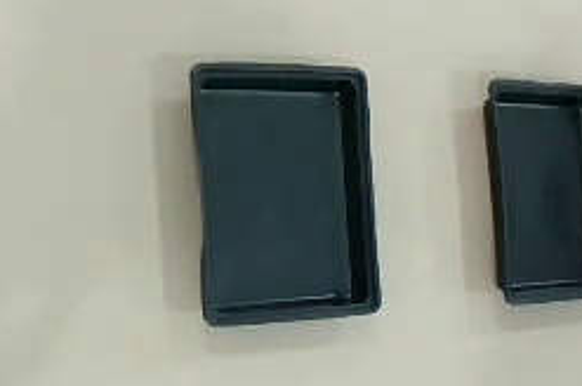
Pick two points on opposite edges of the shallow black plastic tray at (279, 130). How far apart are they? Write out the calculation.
True span ≈ 12.9 cm
Edge pixels: (201, 195), (370, 185)
Span in the image = √((370 − 201)² + (195 − 185)²) = 169 px
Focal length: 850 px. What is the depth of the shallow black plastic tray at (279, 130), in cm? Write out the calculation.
Distance = focal length × true span / span in the image = 850 × 12.9 / 169 = 64.9 cm
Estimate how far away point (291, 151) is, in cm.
64.8
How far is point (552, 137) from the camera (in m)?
0.735
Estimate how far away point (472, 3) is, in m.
0.710
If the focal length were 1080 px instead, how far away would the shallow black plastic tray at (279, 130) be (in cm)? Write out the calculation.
Distance = focal length × true span / span in the image = 1080 × 12.9 / 169 = 82.4 cm
